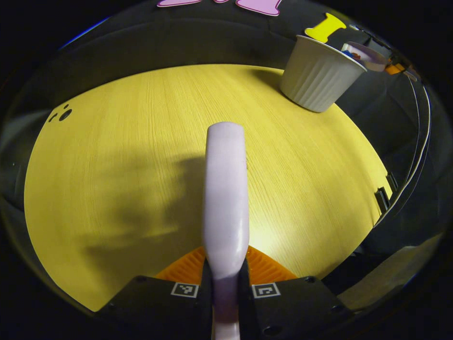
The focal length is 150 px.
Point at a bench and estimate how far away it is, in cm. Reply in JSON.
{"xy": [118, 158], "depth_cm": 18.1}
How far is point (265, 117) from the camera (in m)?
0.250
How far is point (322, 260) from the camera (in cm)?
16.3
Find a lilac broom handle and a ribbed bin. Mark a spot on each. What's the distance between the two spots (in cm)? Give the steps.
Lilac broom handle: pixel (225, 192), depth ≈ 11.0 cm
Ribbed bin: pixel (319, 74), depth ≈ 19.8 cm
Difference across the image ≈ 31.2 cm
Depth difference = 19.8 - 11.0 = 8.8 cm
Straight-line distance = √(difference across the image² + depth difference²) = √(31.2² + 8.8²) = 32.4 cm
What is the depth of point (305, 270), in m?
0.155
